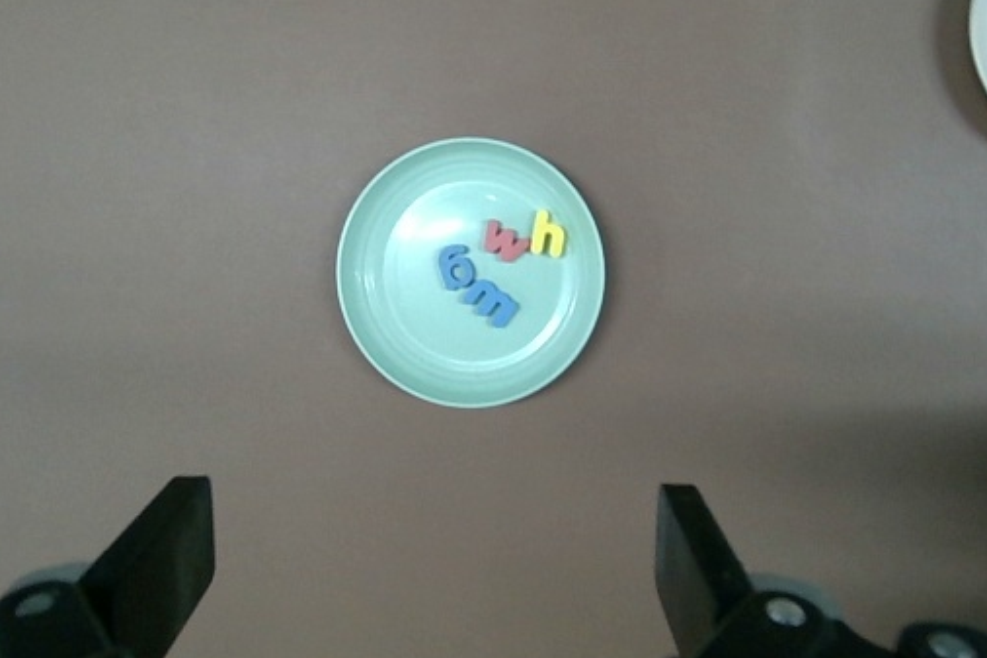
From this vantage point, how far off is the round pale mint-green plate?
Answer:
About 582 millimetres
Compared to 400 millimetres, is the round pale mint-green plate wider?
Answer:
No
